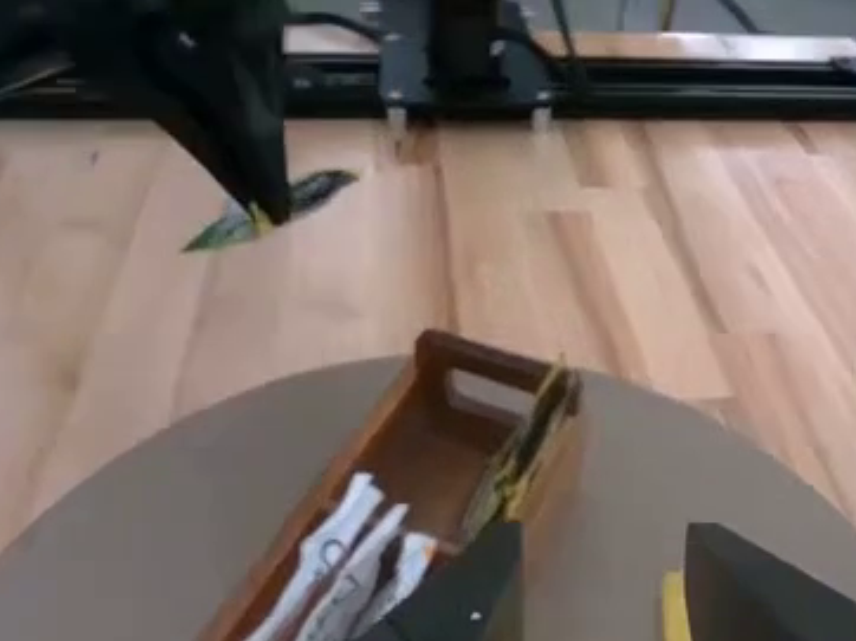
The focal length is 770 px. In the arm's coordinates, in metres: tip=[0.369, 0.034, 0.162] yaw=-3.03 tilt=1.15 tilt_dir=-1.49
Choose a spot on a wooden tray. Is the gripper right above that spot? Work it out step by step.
Wooden tray: pixel (412, 455)
Going straight down, the gripper lands: below the image
Gap right in the image ≈ -0.054 m
Gap up in the image ≈ 0.145 m
Image right, in the arm's axes = (cos(yaw), sin(yaw)) = (cos(-3.03), sin(-3.03)) = (-0.994, -0.111)
Image up, in the arm's axes = (-sin(yaw), cos(yaw)) = (0.111, -0.994)
Move = gap right × image right + gap up × image up = -0.054 × (-0.994, -0.111) + 0.145 × (0.111, -0.994) = (0.070, -0.138) m
Target = tip + move = (0.369, 0.034) + (0.070, -0.138) = (0.439, -0.104) m
Distance to move = √(0.070² + (-0.138)²) = 0.155 m
Lined up (within 0.02 m)? 0.155 ≥ 0.02, so no
